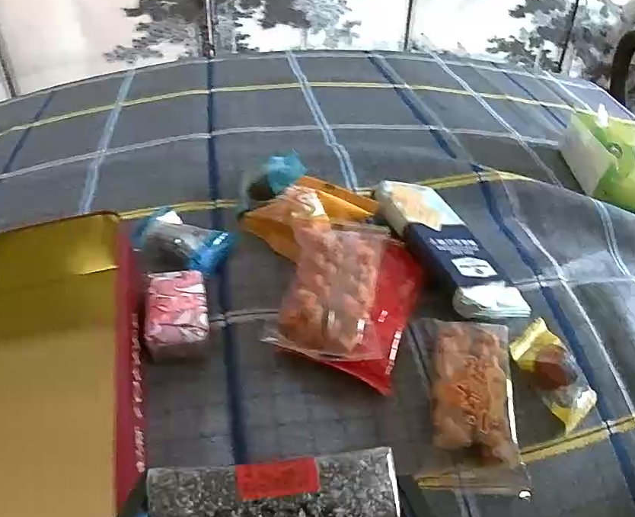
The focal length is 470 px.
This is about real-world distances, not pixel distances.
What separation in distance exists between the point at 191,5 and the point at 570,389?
1.00 m

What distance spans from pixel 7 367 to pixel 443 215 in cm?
29.3

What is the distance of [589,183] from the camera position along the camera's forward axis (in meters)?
0.39

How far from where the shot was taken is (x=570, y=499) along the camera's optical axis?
188mm

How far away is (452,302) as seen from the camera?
0.25 meters

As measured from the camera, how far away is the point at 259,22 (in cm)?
96.7

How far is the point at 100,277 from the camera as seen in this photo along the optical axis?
0.894ft

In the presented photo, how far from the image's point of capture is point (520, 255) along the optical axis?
1.032 ft

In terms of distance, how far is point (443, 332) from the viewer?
0.24m

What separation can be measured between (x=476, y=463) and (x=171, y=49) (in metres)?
1.03

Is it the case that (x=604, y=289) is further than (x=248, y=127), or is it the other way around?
(x=248, y=127)

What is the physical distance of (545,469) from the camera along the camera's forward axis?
0.20 metres

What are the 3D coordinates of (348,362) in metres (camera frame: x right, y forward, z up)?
(0.016, 0.227, -0.051)

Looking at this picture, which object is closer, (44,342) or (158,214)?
(44,342)

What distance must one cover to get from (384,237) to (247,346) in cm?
10.2

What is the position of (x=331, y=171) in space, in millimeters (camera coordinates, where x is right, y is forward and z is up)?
(12, 367, 70)

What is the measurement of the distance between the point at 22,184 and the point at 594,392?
1.541 ft

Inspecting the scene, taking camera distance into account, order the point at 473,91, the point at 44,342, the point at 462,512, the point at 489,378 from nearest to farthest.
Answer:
1. the point at 462,512
2. the point at 489,378
3. the point at 44,342
4. the point at 473,91

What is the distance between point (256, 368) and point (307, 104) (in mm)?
319

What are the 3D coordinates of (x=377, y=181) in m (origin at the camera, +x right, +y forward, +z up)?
(0.047, 0.362, 0.061)

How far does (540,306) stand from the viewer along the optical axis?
0.919 feet

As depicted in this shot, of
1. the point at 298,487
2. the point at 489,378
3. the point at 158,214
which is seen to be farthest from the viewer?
the point at 158,214

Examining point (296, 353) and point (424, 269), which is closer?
point (296, 353)
